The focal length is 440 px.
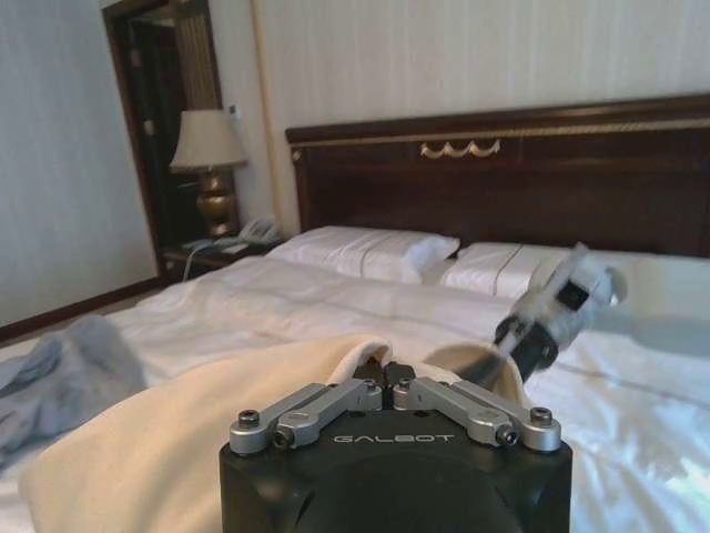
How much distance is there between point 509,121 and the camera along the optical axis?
172.7 centimetres

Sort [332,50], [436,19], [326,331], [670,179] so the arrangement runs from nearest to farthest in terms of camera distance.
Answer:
1. [326,331]
2. [670,179]
3. [436,19]
4. [332,50]

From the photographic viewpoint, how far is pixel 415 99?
77.74 inches

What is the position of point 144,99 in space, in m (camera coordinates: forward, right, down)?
(3.360, -1.641, -1.344)

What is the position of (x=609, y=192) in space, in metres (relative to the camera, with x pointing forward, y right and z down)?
(1.606, 0.937, -0.297)

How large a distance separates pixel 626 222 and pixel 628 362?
0.888 m

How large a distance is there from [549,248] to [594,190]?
26.4 cm

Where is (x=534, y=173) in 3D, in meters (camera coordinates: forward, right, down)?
(1.738, 0.709, -0.396)

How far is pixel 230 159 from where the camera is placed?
2.475 meters

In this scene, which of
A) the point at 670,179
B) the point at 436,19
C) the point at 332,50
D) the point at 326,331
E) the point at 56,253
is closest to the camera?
the point at 326,331

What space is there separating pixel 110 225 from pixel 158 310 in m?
2.210

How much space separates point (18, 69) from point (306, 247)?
2.428 metres

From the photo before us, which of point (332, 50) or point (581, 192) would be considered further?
point (332, 50)

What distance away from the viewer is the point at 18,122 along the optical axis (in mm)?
2850

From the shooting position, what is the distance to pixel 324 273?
168.3 cm

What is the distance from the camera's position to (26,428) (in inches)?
33.04

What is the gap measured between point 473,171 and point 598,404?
49.17 inches

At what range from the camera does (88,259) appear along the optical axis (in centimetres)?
329.5

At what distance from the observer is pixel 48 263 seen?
3080 mm

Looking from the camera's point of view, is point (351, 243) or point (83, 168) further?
point (83, 168)

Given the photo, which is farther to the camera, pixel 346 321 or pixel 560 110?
pixel 560 110

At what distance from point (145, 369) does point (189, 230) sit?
110.58 inches

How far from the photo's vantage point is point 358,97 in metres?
2.134
